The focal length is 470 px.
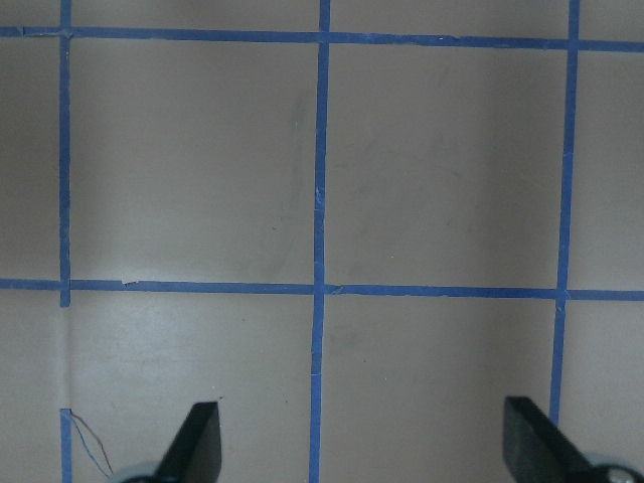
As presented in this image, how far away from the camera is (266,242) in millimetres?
453

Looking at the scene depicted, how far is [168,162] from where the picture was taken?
0.447m

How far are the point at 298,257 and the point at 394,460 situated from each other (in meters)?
0.226

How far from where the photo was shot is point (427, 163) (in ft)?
1.474

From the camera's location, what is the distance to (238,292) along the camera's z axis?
17.94 inches

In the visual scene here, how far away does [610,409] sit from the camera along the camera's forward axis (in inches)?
18.38

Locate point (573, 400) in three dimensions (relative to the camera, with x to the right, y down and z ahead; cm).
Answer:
(24.9, 15.9, 46.6)

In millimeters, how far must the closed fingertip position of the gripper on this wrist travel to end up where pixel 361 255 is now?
299

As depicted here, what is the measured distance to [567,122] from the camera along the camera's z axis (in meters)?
0.448

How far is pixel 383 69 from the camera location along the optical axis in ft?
1.454

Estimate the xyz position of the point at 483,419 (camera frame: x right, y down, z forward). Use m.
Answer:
(0.159, 0.177, 0.466)

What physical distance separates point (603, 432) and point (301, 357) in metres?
0.313

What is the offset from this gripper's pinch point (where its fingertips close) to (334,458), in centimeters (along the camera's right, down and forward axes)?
(-0.1, 15.9, 30.7)

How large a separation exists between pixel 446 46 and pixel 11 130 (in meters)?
0.420

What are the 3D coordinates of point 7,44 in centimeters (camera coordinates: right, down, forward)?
(-29.9, -18.6, 43.7)

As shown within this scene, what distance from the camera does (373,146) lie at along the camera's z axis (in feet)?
1.469

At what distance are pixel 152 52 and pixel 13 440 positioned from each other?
404 mm

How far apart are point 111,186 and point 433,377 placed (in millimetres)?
364

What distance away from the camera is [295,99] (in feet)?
1.457

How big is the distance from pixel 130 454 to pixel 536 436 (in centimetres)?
45.3

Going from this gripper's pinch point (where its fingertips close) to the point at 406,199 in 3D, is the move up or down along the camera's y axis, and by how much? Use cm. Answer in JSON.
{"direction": "up", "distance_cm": 9.8}

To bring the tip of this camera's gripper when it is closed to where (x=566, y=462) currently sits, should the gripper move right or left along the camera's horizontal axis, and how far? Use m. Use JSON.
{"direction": "right", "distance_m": 0.045}
